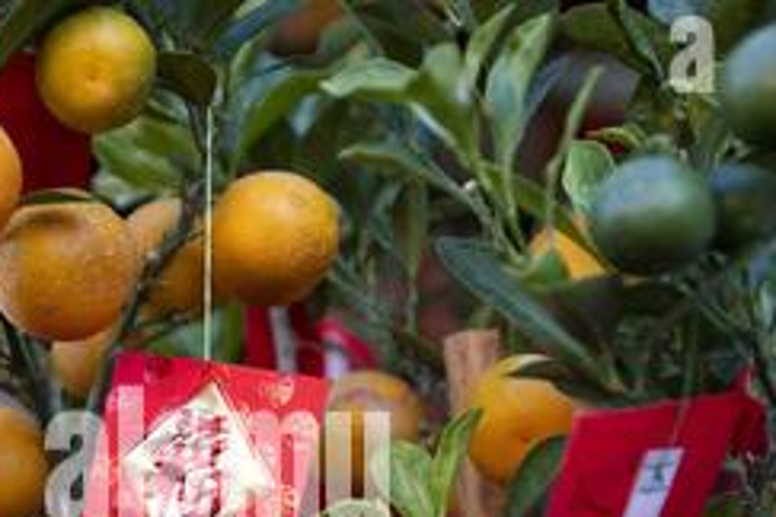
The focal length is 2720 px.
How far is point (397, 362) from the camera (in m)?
0.896
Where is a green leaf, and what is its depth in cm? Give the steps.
Position in the image: (515, 304)
Edge pixels: (439, 240), (608, 387)
Size in pixels = √((608 − 439)² + (387 − 240)²) = 224 px
Actual size ≈ 6.0 cm
Depth = focal length × actual size ÷ size in pixels = 2720 × 6.0 ÷ 224 = 72.9 cm
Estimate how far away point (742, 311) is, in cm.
72.1
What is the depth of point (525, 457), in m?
0.765
